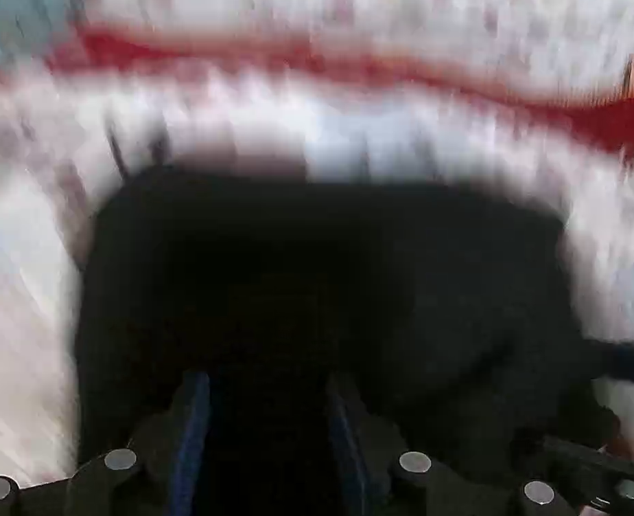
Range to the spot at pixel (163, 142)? 0.234m
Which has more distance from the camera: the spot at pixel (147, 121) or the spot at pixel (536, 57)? the spot at pixel (536, 57)
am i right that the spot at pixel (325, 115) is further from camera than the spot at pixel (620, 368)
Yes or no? yes
